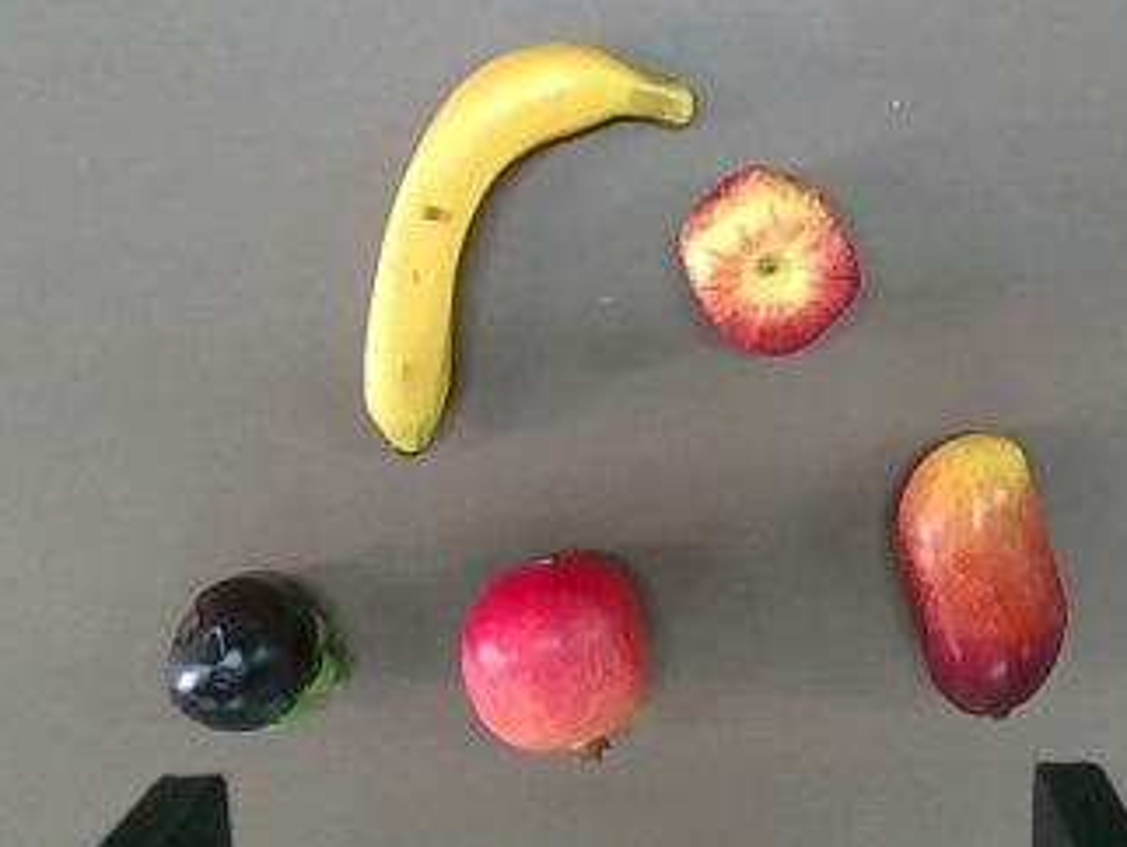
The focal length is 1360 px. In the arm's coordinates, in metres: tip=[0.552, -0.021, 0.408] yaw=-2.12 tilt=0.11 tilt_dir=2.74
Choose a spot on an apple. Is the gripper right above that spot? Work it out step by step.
Apple: pixel (768, 253)
Going straight down, the gripper lands at: (686, 268)
Gap right in the picture ≈ 0.030 m
Gap up in the picture ≈ 0.006 m
Picture right, in the arm's axes = (cos(yaw), sin(yaw)) = (cos(-2.12), sin(-2.12)) = (-0.522, -0.853)
Picture up, in the arm's axes = (-sin(yaw), cos(yaw)) = (0.853, -0.522)
Move = gap right · picture right + gap up · picture up = 0.030 · (-0.522, -0.853) + 0.006 · (0.853, -0.522) = (-0.011, -0.029) m
New position = tip + move = (0.552, -0.021) + (-0.011, -0.029) = (0.541, -0.050) m
Length of the move = √((-0.011)² + (-0.029)²) = 0.031 m
Lined up (within 0.02 m)? 0.031 ≥ 0.02, so no
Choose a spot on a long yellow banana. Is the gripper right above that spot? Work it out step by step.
Long yellow banana: pixel (533, 96)
Going straight down, the gripper lands at: (686, 268)
Gap right in the picture ≈ -0.059 m
Gap up in the picture ≈ 0.064 m
Picture right, in the arm's axes = (cos(yaw), sin(yaw)) = (cos(-2.12), sin(-2.12)) = (-0.522, -0.853)
Picture up, in the arm's axes = (-sin(yaw), cos(yaw)) = (0.853, -0.522)
Move = gap right · picture right + gap up · picture up = -0.059 · (-0.522, -0.853) + 0.064 · (0.853, -0.522) = (0.085, 0.017) m
New position = tip + move = (0.552, -0.021) + (0.085, 0.017) = (0.637, -0.004) m
Length of the move = √(0.085² + 0.017²) = 0.087 m
Lined up (within 0.02 m)? 0.087 ≥ 0.02, so no
